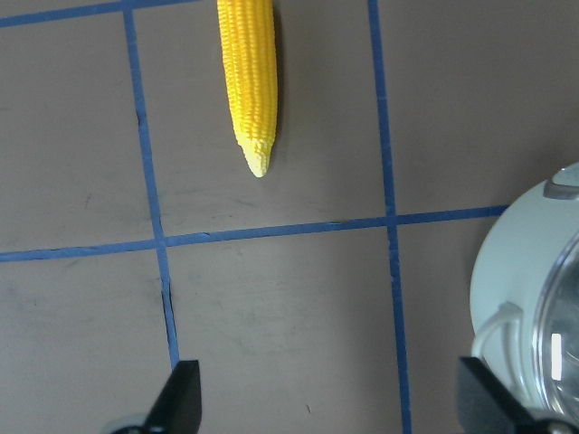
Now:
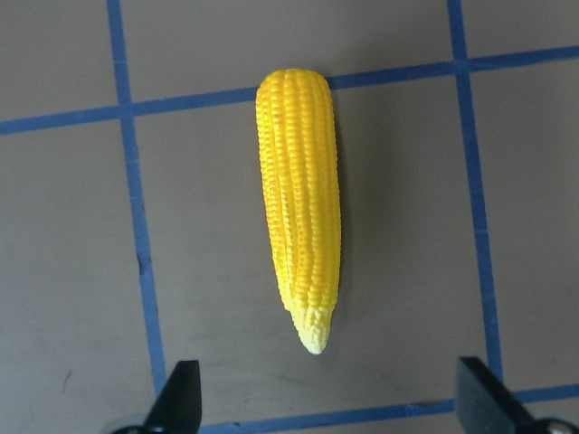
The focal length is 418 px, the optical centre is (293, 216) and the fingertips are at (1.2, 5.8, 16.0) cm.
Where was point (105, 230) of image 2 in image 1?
[113, 93]
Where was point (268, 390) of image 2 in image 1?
[229, 210]
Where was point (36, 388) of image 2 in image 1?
[66, 206]
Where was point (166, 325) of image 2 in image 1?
[157, 163]
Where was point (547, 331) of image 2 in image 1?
[428, 171]
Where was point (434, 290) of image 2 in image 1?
[347, 141]
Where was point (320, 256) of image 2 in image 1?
[260, 101]
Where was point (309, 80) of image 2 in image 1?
out of view
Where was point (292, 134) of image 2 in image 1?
[240, 12]
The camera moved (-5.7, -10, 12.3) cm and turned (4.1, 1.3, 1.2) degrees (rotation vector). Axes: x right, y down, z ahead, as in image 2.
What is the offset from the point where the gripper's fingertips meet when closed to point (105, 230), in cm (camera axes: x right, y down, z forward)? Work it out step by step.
Match in image 1: (113, 93)
Lens distortion: small
Without the rotation = (113, 93) rotated by (-4.1, -1.3, -1.2) degrees = (103, 128)
Disparity in y = 128 - 230 = -102 px
Pixels from centre = 128 - 216 = -88 px
Depth = (focal length * move down - pixels from centre * move ahead) / disparity = (418 * (-10) - (-88) * 12.3) / (-102) = (-4180 - (-1082.4)) / (-102) = -3097.6 / (-102) = 30.4 cm
Right of the camera = (x - centre x) * depth / focal length = (105 - 293) * 30.4 / 418 = -13.7 cm
Down from the camera = (y - centre y) * depth / focal length = (230 - 216) * 30.4 / 418 = 1.0 cm
Offset = (right, down, depth) - fingertips = (-13.7, 1.0, 30.4) - (1.2, 5.8, 16.0) = (-14.9, -4.8, 14.4) cm
Between the fingers? no
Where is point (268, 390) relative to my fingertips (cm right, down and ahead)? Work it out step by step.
Match in image 1: (229, 210)
Lens distortion: small
Without the rotation = (229, 210) rotated by (-4.1, -1.3, -1.2) degrees = (219, 241)
Disparity in y = 241 - 390 = -149 px
Pixels from centre = 241 - 216 = 25 px
Depth = (focal length * move down - pixels from centre * move ahead) / disparity = (418 * (-10) - 25 * 12.3) / (-149) = (-4180 - 307.5) / (-149) = -4487.5 / (-149) = 30.1 cm
Right of the camera = (x - centre x) * depth / focal length = (268 - 293) * 30.1 / 418 = -1.8 cm
Down from the camera = (y - centre y) * depth / focal length = (390 - 216) * 30.1 / 418 = 12.5 cm
Offset = (right, down, depth) - fingertips = (-1.8, 12.5, 30.1) - (1.2, 5.8, 16.0) = (-3.0, 6.7, 14.1) cm
Between the fingers? no
